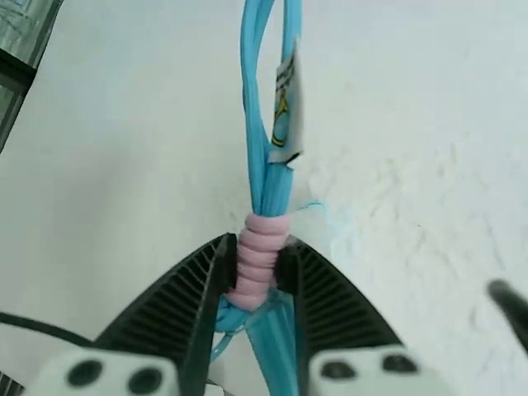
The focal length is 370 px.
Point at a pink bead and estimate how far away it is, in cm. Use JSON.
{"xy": [257, 262], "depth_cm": 13.2}
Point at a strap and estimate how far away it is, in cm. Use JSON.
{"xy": [258, 124], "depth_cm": 13.2}
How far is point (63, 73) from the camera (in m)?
0.522
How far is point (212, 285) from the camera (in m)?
0.110
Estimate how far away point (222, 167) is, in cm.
38.1
